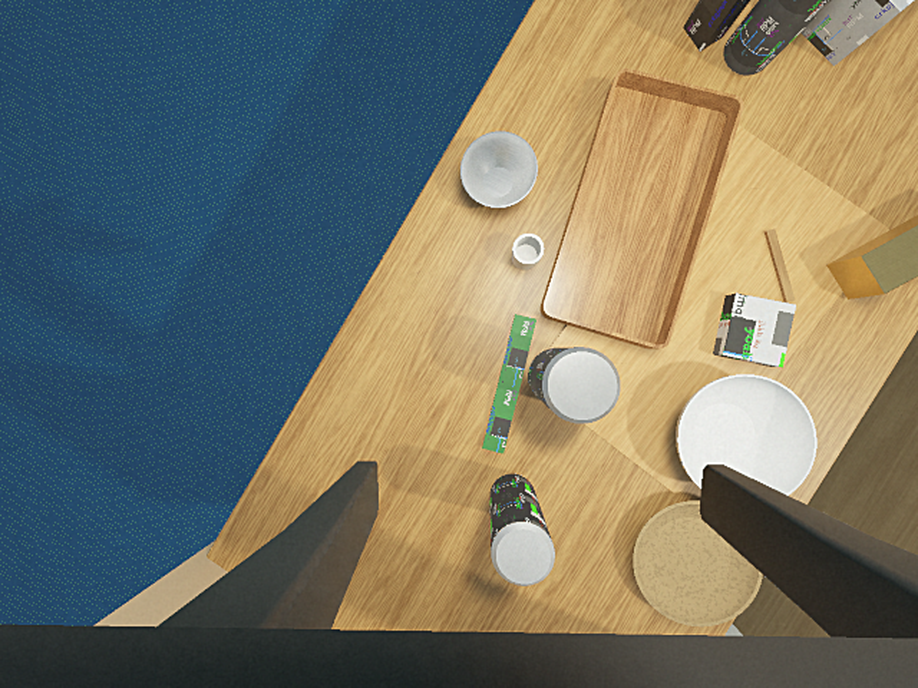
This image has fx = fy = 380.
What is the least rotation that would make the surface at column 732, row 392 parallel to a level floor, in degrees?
38
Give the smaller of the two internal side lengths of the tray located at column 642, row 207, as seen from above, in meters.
0.133
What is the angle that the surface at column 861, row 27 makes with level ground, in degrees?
90
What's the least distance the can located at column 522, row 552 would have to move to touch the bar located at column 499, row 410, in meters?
0.024
